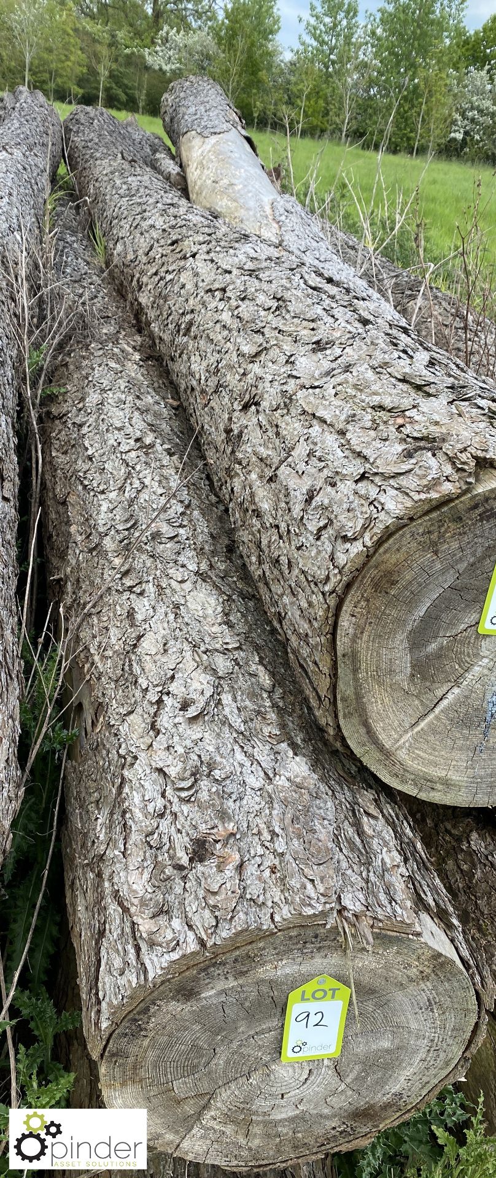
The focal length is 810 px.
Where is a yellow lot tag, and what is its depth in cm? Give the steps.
Pixel: (315, 1020)
Opposite edges: (296, 1061), (331, 978)
Size in pixels = sqrt((331 - 296)**2 + (1061 - 978)**2) = 90 px
Physical size ~ 11.0 cm
Depth = focal length * physical size / size in pixels = 810 * 11.0 / 90 = 99.0 cm
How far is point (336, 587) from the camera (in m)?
1.005
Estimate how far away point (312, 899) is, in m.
0.915
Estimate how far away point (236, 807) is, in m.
1.001
